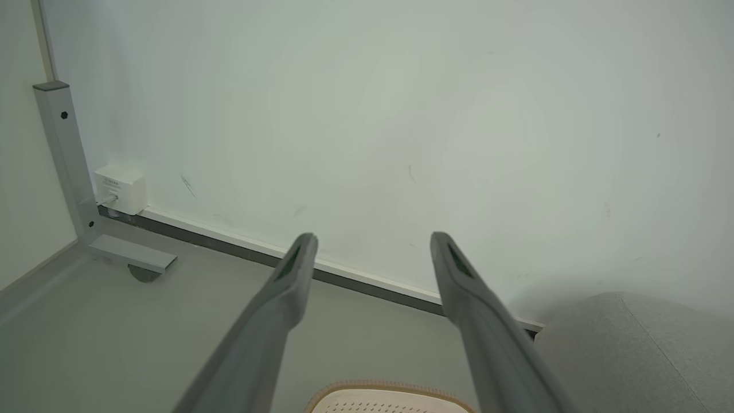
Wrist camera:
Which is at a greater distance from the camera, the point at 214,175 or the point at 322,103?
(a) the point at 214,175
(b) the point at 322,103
(a)
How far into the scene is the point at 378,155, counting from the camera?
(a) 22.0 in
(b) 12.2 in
(a)
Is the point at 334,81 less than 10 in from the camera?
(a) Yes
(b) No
(b)
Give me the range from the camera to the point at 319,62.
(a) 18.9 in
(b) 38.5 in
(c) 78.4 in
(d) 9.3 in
(a)
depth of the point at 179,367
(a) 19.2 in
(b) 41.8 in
(a)
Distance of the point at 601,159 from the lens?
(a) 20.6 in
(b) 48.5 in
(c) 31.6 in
(a)
